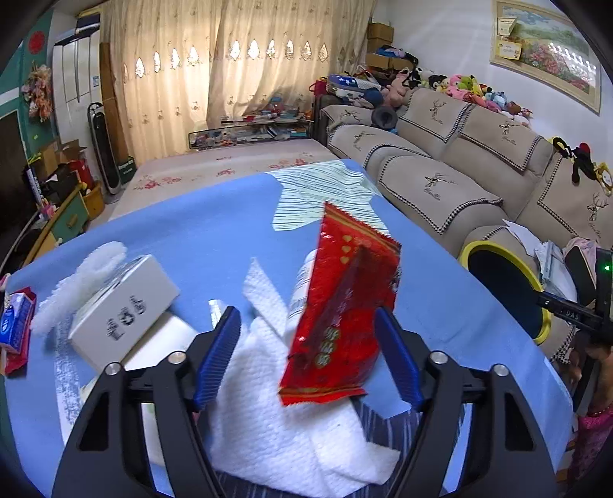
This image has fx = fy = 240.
- For this image, determine the depth of the surface at <440, 398>.
- 50 millimetres.
- I need to know if the surface at <245, 195> is closer than 700 millimetres to the camera.
- Yes.
- Looking at this photo, what's the depth of the surface at <144, 210>?
- 249 millimetres.
- How far is the surface at <387, 268> from the surface at <412, 239>?
- 171 millimetres.
- nearer the camera? the surface at <441, 124> or the surface at <387, 268>
- The surface at <387, 268>.
- Compute the norm of the vector from the surface at <245, 195> to the surface at <144, 210>.
- 138 millimetres.
- Estimate how far from the lens the surface at <219, 139> is.
- 2063 millimetres.
